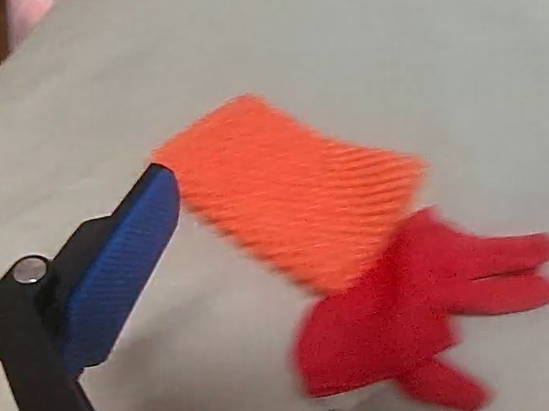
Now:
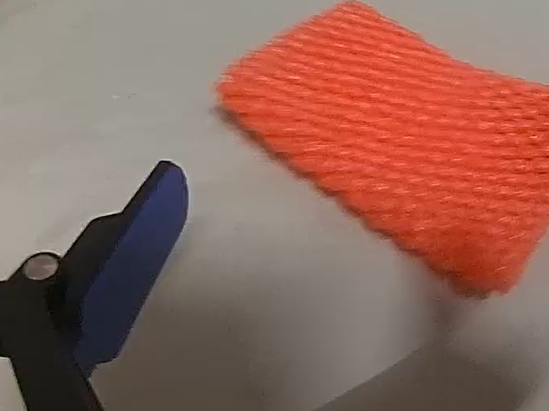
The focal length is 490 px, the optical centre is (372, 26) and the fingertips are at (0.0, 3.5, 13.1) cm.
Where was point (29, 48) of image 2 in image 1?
[12, 134]
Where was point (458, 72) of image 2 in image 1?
[320, 144]
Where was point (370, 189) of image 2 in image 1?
[253, 230]
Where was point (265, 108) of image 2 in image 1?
[182, 175]
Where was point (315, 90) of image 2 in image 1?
[217, 162]
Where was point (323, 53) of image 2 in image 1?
[224, 135]
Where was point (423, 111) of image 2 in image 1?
[291, 174]
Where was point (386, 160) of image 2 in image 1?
[267, 210]
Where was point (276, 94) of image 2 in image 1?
[190, 165]
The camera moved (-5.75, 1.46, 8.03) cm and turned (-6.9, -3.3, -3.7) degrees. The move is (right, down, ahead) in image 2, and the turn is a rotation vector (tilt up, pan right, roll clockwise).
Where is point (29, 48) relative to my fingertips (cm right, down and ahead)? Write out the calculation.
Same point in image 1: (12, 134)
Lens distortion: too large to triangulate
Estimated depth ≈ 24.1 cm
Right of the camera ≈ -20.7 cm
Down from the camera ≈ 1.3 cm
From the fingertips = (right, down, depth) - fingertips = (-20.7, 1.3, 24.1) - (0.0, 3.5, 13.1) = (-20.7, -2.2, 11.0) cm
Between the fingers? no
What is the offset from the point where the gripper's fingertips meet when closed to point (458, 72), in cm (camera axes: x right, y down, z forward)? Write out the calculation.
Same point in image 1: (320, 144)
Lens distortion: small
Corrected for the turn = (320, 144) rotated by (6.9, 3.3, 3.7) degrees = (344, 80)
Disparity in x = 344 - 458 = -114 px
Pixels from centre = 344 - 372 = -28 px
Depth = (focal length × move right - pixels from centre × move ahead) / disparity = (490 × (-5.75) - (-28) × 8.03) / (-114) = (-2817.5 - (-224.84)) / (-114) = -2592.66 / (-114) = 22.7 cm
Right of the camera = (x - centre x) × depth / focal length = (458 - 372) × 22.7 / 490 = 4.0 cm
Down from the camera = (y - centre y) × depth / focal length = (72 - 26) × 22.7 / 490 = 2.1 cm
From the fingertips = (right, down, depth) - fingertips = (4.0, 2.1, 22.7) - (0.0, 3.5, 13.1) = (4.0, -1.4, 9.6) cm
Between the fingers? no
